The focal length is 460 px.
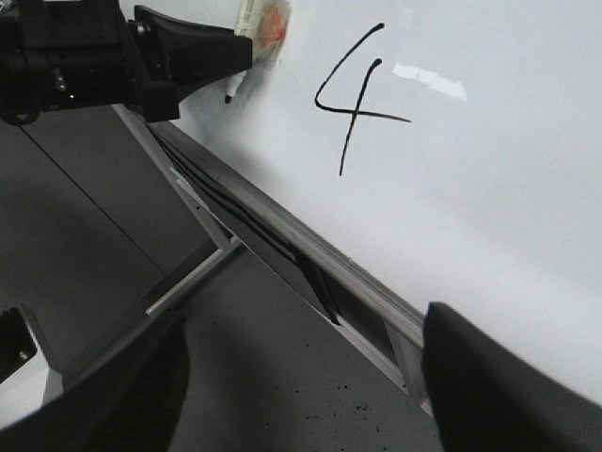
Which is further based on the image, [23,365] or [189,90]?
[23,365]

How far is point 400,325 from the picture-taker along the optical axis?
0.942ft

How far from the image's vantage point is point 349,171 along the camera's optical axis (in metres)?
0.31

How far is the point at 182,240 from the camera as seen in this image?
1328mm

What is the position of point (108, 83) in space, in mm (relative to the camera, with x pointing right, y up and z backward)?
(-122, 82, -288)

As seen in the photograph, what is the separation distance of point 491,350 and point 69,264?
121.1cm

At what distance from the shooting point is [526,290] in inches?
9.08

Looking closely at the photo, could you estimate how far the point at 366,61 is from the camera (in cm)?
28.8

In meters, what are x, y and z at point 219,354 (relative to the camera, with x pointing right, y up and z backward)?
(-0.238, -0.386, -1.292)

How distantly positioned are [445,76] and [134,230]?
1.09 metres

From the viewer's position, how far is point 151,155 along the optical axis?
1108 mm

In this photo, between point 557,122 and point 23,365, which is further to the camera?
point 23,365

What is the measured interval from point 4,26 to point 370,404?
1046 mm

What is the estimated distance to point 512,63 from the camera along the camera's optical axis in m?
0.22

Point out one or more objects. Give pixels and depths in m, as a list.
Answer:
- grey metal ledge (325, 256): 0.330 m
- marker (245, 19): 0.326 m
- whiteboard (489, 188): 0.238 m

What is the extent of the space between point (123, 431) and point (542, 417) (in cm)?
6.5

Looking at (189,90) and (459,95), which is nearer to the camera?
(459,95)

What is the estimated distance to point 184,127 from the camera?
0.47m
